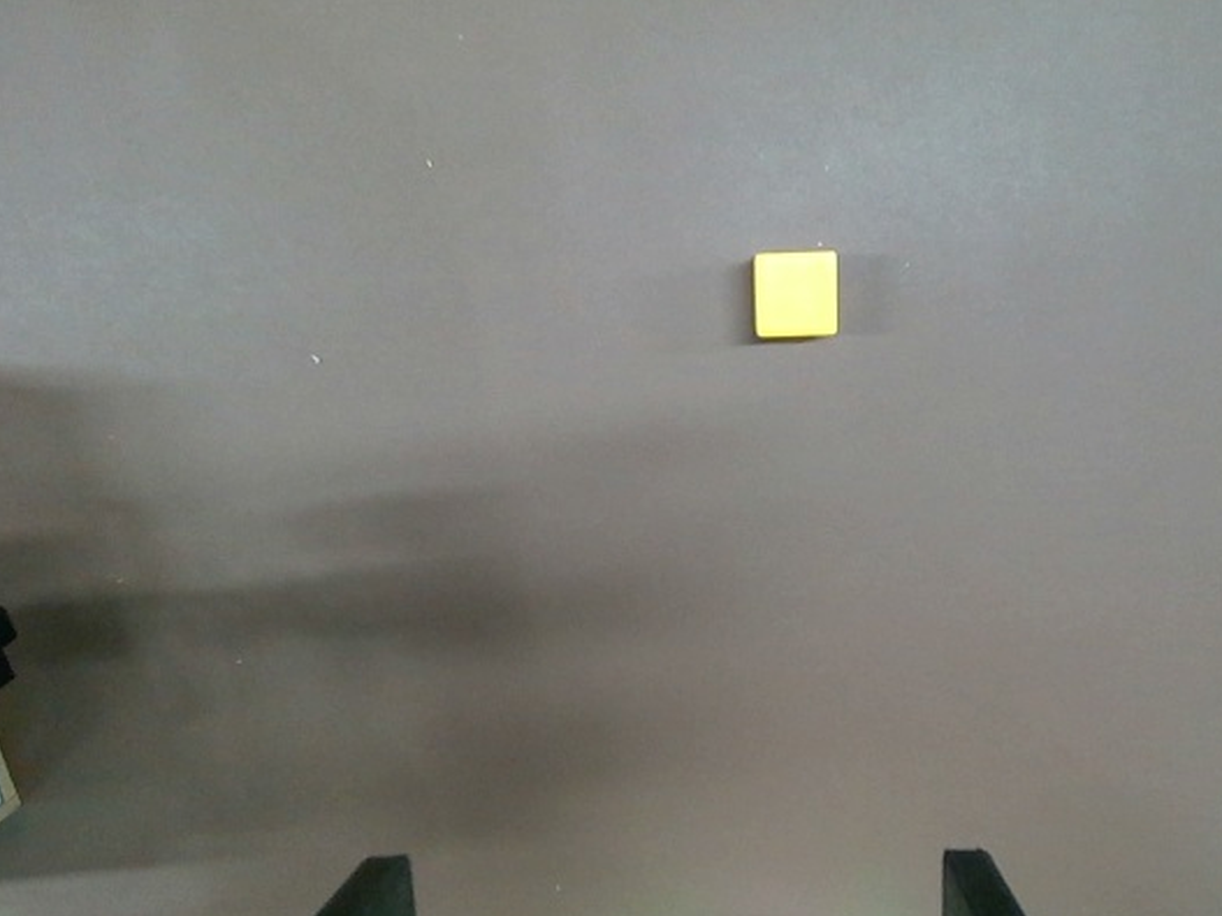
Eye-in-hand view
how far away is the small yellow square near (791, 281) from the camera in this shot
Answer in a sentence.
I'd say 0.571 m.
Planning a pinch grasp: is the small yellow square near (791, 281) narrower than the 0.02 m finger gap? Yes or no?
No.
